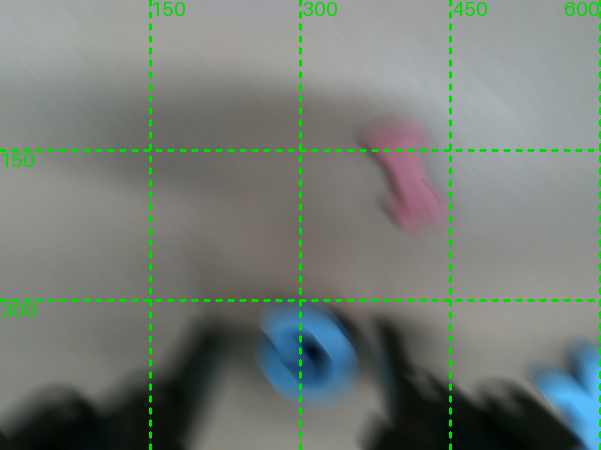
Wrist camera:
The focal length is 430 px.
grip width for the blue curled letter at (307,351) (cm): 3.0
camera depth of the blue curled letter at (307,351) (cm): 14.6
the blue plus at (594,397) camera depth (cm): 14.0
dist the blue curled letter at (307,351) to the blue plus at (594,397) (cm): 9.6
